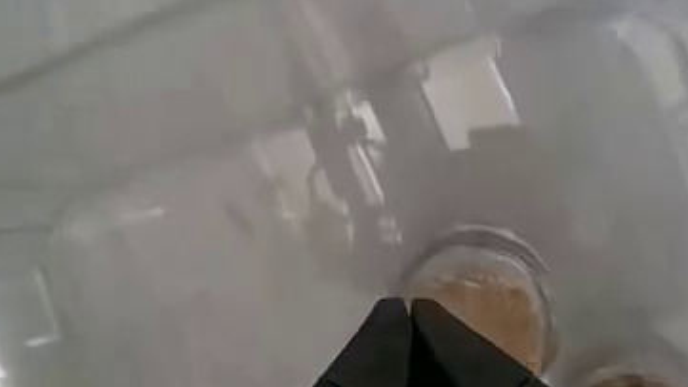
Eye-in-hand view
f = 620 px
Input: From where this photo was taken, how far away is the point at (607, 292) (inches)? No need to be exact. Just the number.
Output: 7
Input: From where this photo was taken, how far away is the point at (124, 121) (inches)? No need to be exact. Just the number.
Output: 9
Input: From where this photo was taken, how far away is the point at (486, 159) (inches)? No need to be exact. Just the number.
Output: 7
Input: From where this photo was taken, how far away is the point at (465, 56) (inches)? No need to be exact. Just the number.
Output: 7
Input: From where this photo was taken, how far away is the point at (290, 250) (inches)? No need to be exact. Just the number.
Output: 8
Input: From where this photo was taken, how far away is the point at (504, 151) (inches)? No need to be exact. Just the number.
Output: 7
